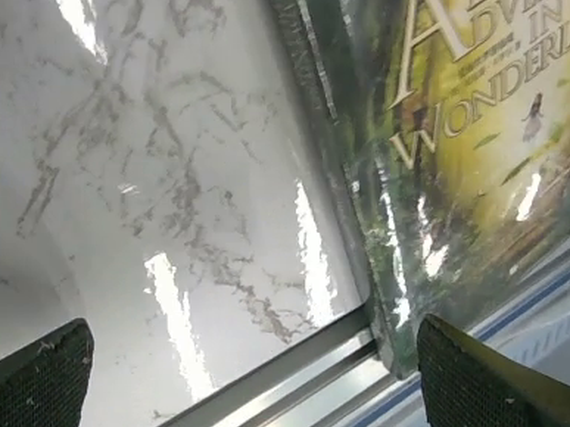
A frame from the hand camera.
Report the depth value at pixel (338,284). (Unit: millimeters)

~215 mm

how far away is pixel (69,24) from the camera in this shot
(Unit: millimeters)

~122 mm

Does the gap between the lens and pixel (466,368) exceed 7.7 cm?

yes

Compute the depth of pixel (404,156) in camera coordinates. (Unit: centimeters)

~18.0 cm

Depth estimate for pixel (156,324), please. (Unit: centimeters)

~17.0 cm

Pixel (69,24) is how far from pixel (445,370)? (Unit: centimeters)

~10.9 cm

